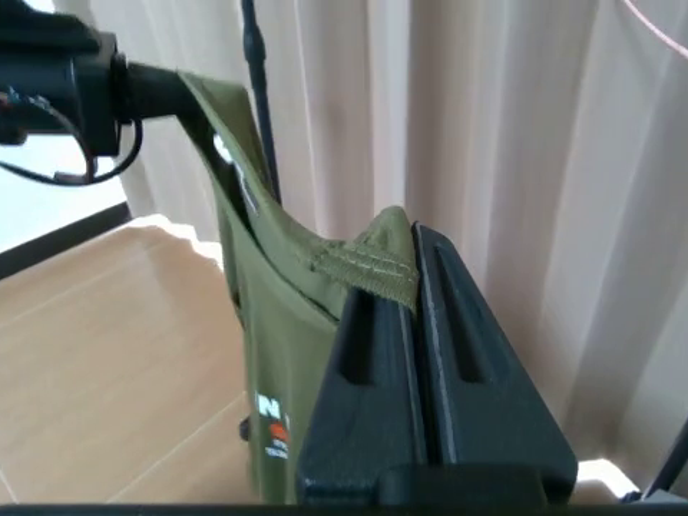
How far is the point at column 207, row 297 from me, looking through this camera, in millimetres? About 1476mm.
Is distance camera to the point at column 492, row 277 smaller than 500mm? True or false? false
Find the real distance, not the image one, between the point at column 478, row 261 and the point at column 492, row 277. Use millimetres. About 41mm, straight-line.
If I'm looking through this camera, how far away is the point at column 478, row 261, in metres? About 0.866m.
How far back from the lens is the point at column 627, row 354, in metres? I'd say 0.778m.
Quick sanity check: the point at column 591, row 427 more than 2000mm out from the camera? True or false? false
